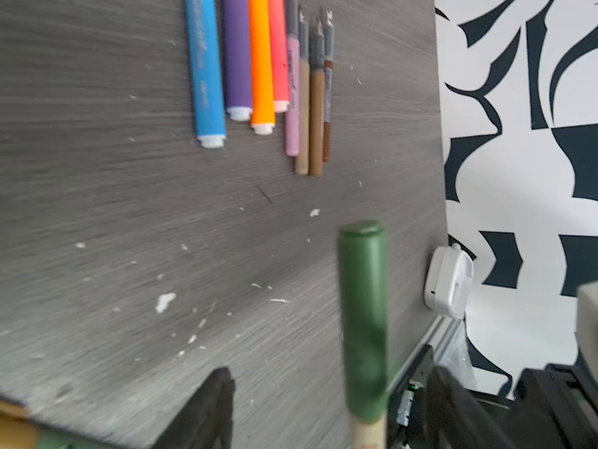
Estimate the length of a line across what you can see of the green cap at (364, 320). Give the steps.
Real size ~ 1.2 cm
Endpoints: (342, 322), (387, 320)
Size in pixels = sqrt((387 - 342)**2 + (322 - 320)**2) = 45 px
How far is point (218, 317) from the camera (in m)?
0.21
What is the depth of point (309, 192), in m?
0.29
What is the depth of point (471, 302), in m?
0.67
